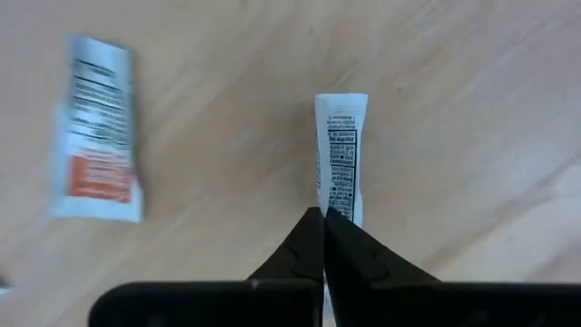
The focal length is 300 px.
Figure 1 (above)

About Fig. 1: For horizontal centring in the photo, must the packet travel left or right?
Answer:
Right
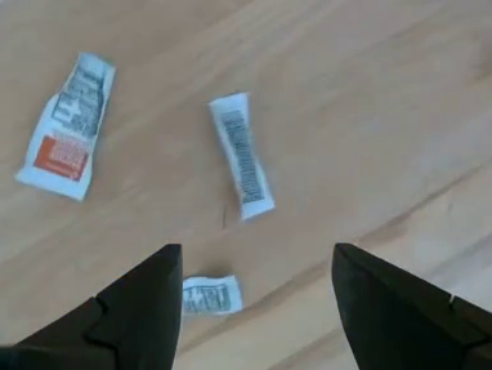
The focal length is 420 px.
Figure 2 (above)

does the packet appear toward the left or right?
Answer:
Left
